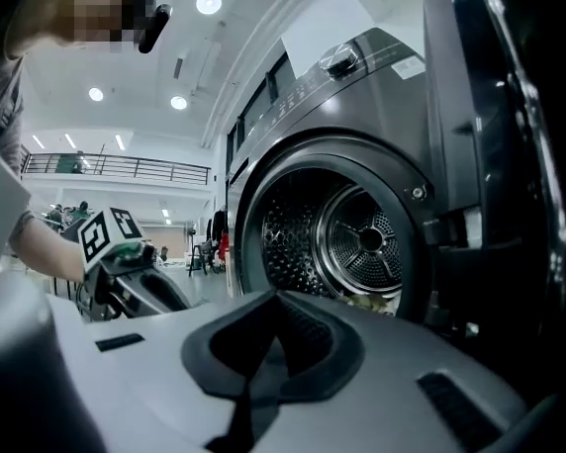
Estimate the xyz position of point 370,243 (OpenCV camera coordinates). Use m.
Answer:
(0.361, 0.074, 0.571)

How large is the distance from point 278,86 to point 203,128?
347.1cm

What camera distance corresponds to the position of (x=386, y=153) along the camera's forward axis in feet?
0.459

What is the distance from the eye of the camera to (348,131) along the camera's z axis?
164 mm

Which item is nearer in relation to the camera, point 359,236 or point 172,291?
point 172,291

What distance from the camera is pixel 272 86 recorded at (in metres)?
2.535

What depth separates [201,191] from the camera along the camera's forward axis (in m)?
4.668

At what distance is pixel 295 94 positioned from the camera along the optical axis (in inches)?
9.09

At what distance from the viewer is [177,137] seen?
436.3 centimetres

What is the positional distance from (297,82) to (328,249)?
0.664m

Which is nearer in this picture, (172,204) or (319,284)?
(319,284)

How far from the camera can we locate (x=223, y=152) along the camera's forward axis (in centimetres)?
438.5

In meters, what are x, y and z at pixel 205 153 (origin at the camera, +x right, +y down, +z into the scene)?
(-3.029, -2.838, 5.021)

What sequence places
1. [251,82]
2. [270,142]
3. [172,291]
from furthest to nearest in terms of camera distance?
[251,82], [270,142], [172,291]

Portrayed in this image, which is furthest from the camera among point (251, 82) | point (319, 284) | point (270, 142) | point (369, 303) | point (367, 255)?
point (251, 82)

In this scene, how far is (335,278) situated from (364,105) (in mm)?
674

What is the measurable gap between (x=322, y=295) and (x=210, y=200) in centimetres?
516.3

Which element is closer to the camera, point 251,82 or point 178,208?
point 251,82

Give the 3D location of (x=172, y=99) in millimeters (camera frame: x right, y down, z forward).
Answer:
(-3275, -3794, 2905)

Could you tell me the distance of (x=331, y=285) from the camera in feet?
2.188

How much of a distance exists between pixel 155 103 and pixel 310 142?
19.547ft

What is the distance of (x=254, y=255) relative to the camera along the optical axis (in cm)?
43.8

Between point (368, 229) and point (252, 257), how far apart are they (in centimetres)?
47.3
